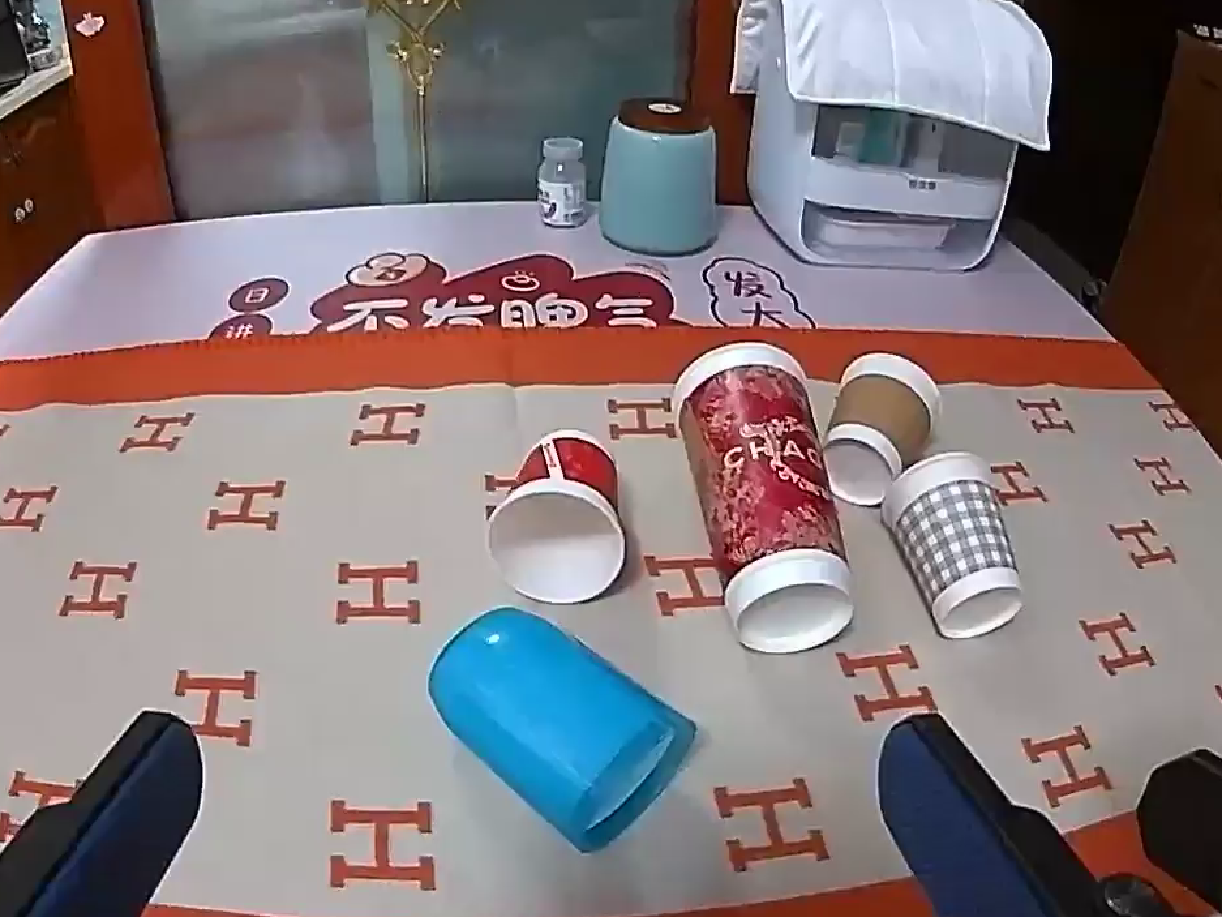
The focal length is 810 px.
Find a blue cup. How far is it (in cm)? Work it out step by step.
Location: (553, 718)
Opposite edges: (501, 777), (603, 660)
Size in the image = sqrt((603 - 501)^2 + (777 - 660)^2) = 155 px
Real size: about 6.2 cm
Depth = focal length * real size / size in the image = 810 * 6.2 / 155 = 32.4 cm
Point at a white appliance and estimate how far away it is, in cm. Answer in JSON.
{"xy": [895, 88], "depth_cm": 55.5}
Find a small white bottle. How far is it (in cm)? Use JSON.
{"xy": [561, 183], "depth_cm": 72.0}
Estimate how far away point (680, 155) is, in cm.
64.2
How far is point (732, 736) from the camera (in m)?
0.347
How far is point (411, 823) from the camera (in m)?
0.315
